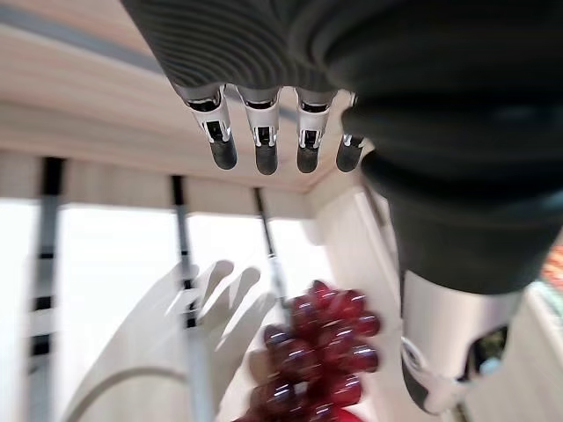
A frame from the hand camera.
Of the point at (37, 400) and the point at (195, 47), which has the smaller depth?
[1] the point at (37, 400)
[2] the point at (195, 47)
2
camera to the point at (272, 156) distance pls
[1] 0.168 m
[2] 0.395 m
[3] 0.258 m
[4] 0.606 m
1
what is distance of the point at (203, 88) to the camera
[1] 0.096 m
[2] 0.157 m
1
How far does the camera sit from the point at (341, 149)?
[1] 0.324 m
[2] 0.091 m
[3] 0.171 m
3
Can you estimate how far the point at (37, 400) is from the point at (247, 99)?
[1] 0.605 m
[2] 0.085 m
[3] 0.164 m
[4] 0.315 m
3
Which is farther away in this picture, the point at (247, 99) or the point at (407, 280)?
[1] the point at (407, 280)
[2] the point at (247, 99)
2
